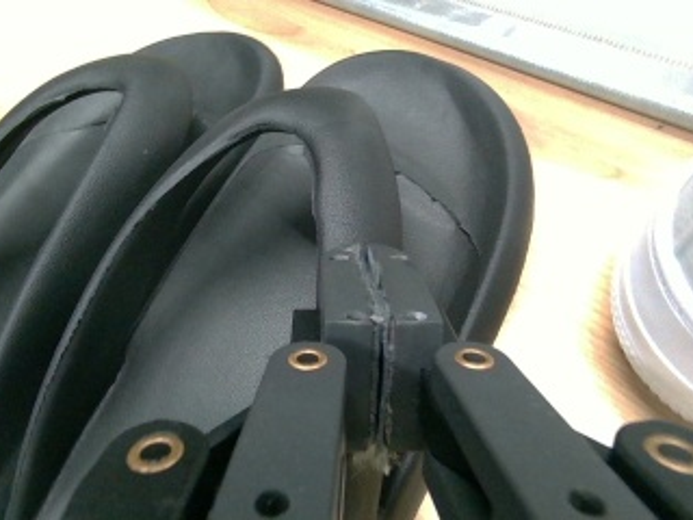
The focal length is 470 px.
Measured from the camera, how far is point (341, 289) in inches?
3.40

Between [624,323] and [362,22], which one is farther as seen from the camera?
[362,22]

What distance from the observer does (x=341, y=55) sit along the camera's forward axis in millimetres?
239

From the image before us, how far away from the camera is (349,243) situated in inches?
4.00

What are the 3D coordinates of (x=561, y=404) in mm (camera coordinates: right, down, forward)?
(65, 44, 145)

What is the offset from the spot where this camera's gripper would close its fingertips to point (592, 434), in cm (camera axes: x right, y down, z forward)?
(6.8, 4.4, 2.8)

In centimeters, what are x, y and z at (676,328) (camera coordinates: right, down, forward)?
(8.1, 1.7, 11.9)

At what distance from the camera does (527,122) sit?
199 mm

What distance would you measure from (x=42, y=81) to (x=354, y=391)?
29.8cm

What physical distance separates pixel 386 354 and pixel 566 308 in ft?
0.342

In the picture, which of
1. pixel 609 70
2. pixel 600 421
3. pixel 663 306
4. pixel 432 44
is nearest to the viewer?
pixel 663 306

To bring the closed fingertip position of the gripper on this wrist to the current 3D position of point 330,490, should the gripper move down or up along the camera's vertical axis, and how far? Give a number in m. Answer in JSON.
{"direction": "down", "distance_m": 0.018}

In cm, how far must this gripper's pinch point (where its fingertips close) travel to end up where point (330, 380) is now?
4.8

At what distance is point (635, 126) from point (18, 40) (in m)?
0.363

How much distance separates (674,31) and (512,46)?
6.5cm

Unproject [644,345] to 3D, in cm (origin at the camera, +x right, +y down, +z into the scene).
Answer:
(8.1, 2.3, 13.1)

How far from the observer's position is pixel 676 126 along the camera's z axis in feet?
0.610

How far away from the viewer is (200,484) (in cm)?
5.2

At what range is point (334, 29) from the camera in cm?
25.0

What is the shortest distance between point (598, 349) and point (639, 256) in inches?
1.39

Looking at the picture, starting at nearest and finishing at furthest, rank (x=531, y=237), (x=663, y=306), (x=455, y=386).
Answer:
1. (x=455, y=386)
2. (x=663, y=306)
3. (x=531, y=237)

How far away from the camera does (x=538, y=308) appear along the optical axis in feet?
0.527

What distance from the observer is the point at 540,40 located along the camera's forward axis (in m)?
0.214

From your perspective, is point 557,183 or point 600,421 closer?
point 600,421

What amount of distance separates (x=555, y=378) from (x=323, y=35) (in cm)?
20.0

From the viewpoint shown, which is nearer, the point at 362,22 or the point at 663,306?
the point at 663,306

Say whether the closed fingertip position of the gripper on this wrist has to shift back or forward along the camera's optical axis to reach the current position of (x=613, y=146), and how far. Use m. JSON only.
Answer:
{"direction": "forward", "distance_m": 0.074}
